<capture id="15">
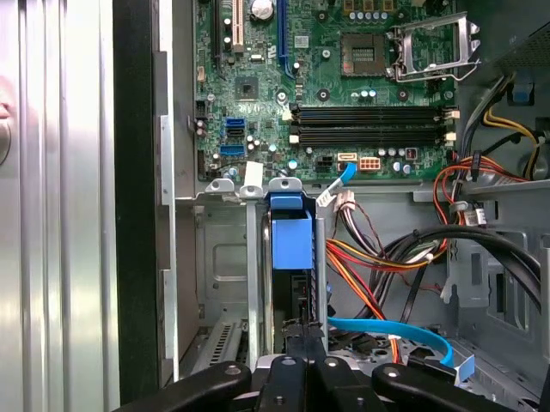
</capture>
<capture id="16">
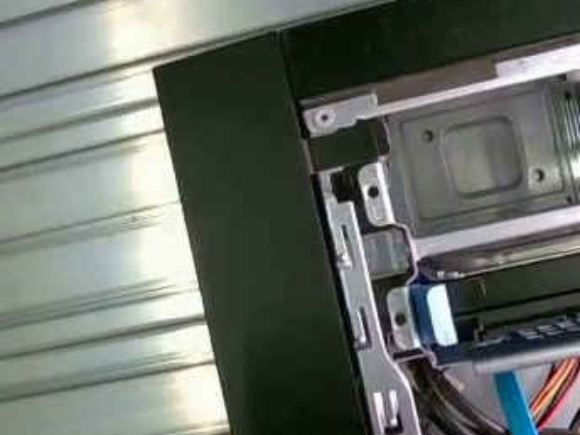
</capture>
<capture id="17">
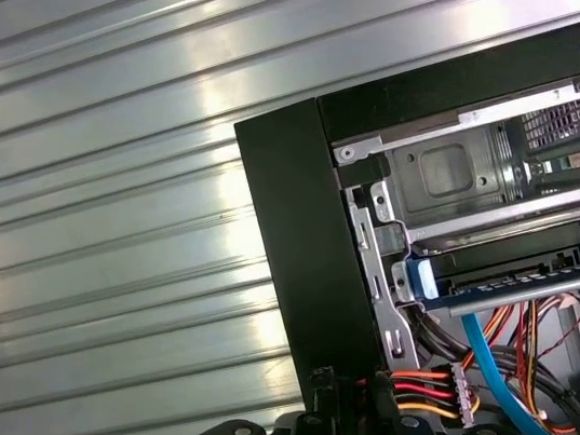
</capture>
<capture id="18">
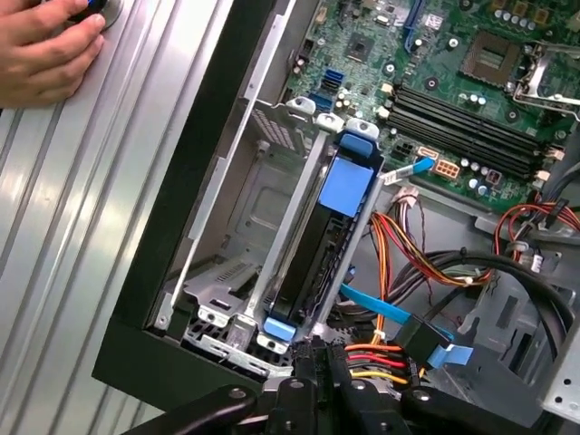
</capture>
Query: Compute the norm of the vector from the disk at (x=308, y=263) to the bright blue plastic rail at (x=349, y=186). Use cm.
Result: Straight line: 5 cm.
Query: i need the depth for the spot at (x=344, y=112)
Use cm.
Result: I'd say 32 cm.
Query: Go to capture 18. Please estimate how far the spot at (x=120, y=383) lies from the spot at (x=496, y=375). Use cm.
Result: Roughly 27 cm.
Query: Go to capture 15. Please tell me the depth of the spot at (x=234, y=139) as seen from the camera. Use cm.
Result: I'd say 32 cm.
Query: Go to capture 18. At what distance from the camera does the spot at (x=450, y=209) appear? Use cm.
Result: Depth: 33 cm.
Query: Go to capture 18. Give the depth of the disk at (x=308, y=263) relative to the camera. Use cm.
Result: Roughly 20 cm from the viewpoint.
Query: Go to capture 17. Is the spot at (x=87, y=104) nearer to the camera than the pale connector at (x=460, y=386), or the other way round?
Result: The pale connector at (x=460, y=386) is nearer.
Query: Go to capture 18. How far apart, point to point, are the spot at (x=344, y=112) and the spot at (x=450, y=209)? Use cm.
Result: I'd say 13 cm.
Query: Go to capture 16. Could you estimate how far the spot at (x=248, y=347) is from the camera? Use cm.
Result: 18 cm, roughly.
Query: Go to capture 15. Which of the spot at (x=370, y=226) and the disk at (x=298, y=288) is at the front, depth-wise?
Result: The disk at (x=298, y=288) is closer.
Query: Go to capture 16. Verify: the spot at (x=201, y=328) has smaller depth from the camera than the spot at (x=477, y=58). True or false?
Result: false
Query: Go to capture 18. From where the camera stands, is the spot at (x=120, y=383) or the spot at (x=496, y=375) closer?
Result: The closer one is the spot at (x=120, y=383).
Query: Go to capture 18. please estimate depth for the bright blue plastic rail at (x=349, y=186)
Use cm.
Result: Its depth is about 19 cm.
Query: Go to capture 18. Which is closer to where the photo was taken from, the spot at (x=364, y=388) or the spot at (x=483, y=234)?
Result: The spot at (x=364, y=388), I think.
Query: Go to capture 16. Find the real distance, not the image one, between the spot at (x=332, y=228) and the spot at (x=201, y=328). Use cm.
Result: 19 cm or so.
